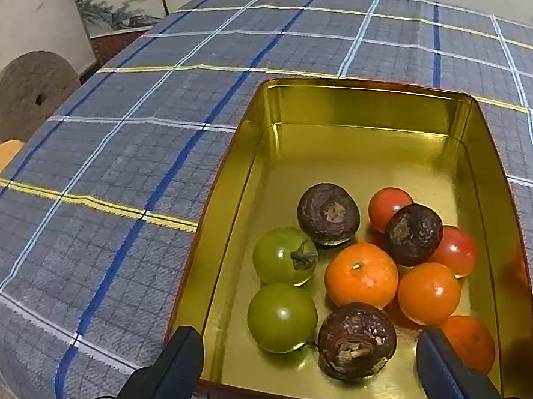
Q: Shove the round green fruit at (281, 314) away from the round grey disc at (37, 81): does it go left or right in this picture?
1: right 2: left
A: 1
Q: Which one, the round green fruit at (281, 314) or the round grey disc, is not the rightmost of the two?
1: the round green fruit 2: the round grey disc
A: 2
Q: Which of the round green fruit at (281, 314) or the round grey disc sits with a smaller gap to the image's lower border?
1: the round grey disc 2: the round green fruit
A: 2
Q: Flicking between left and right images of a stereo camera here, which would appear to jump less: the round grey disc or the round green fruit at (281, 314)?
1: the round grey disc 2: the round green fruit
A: 1
